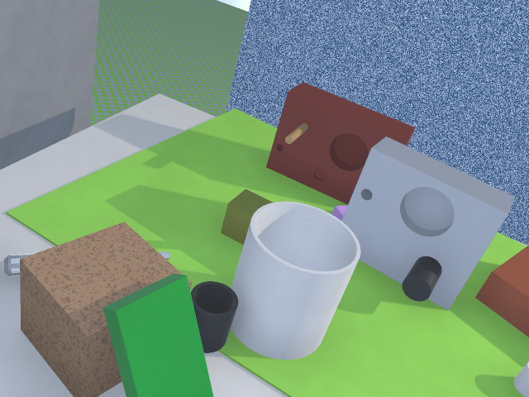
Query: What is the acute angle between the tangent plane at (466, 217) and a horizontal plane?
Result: 90°.
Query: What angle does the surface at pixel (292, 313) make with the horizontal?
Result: 90°.
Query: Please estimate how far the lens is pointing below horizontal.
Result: 32°.
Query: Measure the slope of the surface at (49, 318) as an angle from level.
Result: 90°.
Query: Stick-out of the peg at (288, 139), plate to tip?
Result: 5 cm.
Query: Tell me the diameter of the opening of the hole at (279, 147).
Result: 1 cm.
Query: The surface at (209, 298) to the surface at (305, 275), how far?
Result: 9 cm.
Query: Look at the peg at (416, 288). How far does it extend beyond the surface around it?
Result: 4 cm.
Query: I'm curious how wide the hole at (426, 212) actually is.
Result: 5 cm.
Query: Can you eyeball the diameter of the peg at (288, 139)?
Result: 1 cm.
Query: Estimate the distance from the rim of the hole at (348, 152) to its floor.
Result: 2 cm.
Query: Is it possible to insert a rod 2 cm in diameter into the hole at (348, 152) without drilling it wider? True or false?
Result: True.
